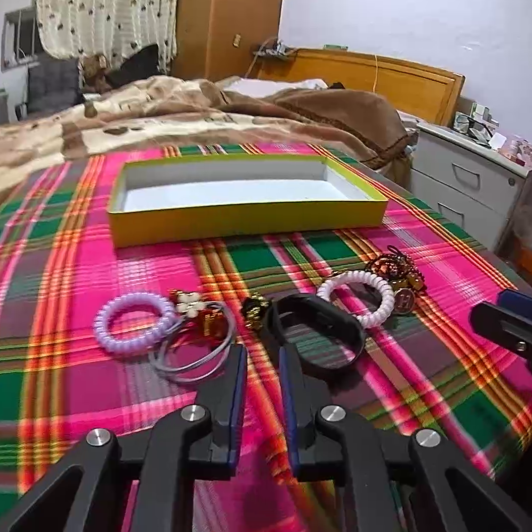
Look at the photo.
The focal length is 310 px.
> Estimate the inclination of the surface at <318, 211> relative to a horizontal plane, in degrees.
88
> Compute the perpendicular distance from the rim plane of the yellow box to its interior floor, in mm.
31
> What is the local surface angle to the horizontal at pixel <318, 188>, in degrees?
1
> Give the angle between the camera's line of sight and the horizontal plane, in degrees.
36
